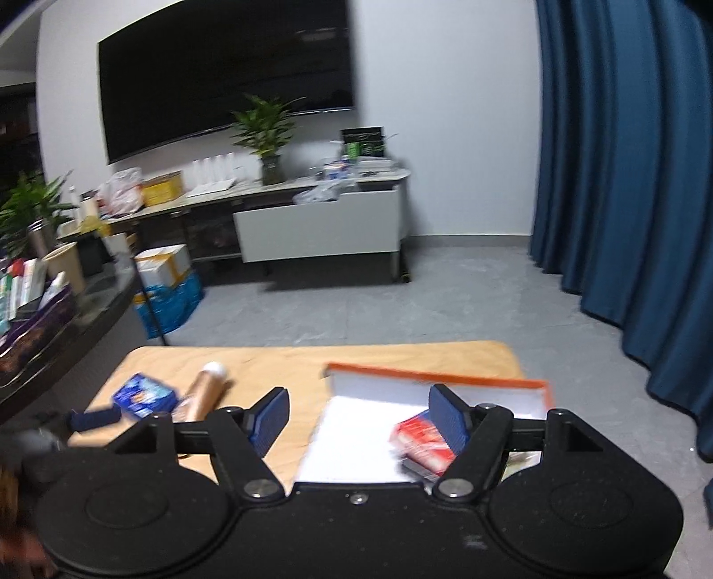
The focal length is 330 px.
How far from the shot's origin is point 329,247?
4.045ft

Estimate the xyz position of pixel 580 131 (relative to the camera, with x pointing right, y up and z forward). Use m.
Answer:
(0.945, 0.785, 1.031)

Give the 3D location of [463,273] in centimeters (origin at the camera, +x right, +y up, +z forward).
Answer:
(47.5, 18.8, 147.0)

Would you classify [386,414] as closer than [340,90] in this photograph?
Yes

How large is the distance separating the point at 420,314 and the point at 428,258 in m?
0.505

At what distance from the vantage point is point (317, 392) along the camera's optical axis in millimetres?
372

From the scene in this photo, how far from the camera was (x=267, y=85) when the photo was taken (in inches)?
47.74

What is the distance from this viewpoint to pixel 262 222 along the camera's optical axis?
1.167m

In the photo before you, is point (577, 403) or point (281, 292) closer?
point (577, 403)

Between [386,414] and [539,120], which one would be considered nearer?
[386,414]

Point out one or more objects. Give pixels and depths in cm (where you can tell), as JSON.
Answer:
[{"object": "blue pack", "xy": [145, 394], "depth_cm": 32.6}, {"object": "orange-rimmed box", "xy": [445, 378]}, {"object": "red pack", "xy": [419, 439], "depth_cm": 25.8}, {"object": "tabletop", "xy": [284, 360], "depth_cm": 42.6}, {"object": "bottle", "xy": [202, 392], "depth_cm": 33.6}]

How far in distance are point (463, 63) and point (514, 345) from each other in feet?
4.196

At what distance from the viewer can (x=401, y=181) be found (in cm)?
122.6

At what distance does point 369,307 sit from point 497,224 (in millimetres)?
916

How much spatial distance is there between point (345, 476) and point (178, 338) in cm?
112.8

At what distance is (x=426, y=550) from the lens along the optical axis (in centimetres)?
4.2

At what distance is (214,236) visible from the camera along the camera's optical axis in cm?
137.2

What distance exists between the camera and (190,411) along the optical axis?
1.022ft
